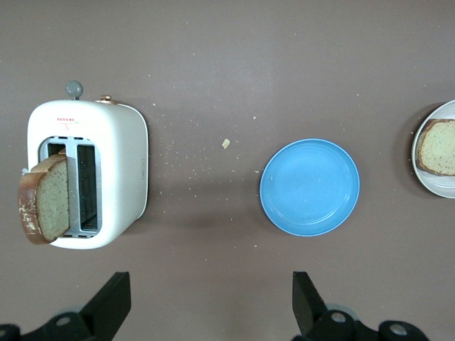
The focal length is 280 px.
> how much sideways and how much vertical for the gripper to target the slice located at (43, 187)
Answer in a sentence.
Aiming the tool tip at the slice located at (43, 187) without moving forward requires 22.1 centimetres left and 2.9 centimetres up.
> how much sideways and how much vertical for the gripper to target the toaster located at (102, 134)
Answer in a sentence.
Aiming the tool tip at the toaster without moving forward requires 16.9 centimetres left and 9.7 centimetres up.
> how much sideways and how much vertical for the gripper to target the blue plate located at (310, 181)
Answer in a sentence.
Aiming the tool tip at the blue plate without moving forward requires 17.3 centimetres right and 1.1 centimetres up.
> Question for the scene: gripper goes 50 centimetres ahead in its facing direction — is the blue plate still beyond it?
No
> How far forward must the end effector still travel before its fingertips come level with the slice located at (43, 187)? Answer in a sentence.
To be level with the slice located at (43, 187), the gripper must still advance 17.7 centimetres.
